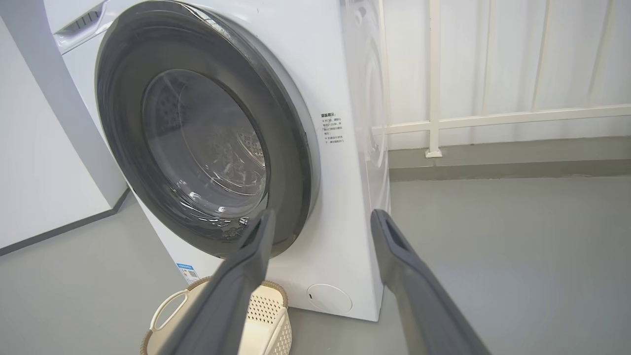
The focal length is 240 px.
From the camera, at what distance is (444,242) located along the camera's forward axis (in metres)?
0.727

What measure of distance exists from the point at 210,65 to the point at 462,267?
724mm

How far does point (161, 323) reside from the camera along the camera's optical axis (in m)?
0.508

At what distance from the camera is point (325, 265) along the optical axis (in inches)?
19.02

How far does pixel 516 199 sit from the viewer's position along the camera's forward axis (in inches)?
33.21

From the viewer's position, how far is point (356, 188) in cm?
38.1

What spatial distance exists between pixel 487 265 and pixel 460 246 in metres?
0.087

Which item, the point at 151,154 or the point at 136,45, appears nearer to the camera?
the point at 136,45

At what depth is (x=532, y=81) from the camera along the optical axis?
91.7 cm

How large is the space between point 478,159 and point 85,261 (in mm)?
1757

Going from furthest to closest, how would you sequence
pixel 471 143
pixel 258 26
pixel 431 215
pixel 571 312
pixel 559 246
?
pixel 471 143
pixel 431 215
pixel 559 246
pixel 571 312
pixel 258 26

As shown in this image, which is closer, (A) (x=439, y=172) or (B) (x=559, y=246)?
(B) (x=559, y=246)

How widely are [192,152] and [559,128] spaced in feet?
4.637

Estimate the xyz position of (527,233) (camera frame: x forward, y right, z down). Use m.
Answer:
(0.689, 0.625, 0.169)

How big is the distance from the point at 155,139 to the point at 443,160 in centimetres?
108.0

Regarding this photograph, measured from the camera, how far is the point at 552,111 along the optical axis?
0.926 m

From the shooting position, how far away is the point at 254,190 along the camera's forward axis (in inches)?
19.77

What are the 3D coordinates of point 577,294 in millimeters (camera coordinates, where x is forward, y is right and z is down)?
(492, 570, 258)

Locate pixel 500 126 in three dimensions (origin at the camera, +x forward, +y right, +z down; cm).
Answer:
(106.6, 83.4, -22.0)

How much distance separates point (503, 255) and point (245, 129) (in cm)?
72.4

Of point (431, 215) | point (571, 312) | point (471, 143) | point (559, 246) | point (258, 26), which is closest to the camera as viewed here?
point (258, 26)

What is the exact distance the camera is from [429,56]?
96.9 centimetres

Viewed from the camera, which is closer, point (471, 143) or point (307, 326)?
point (307, 326)
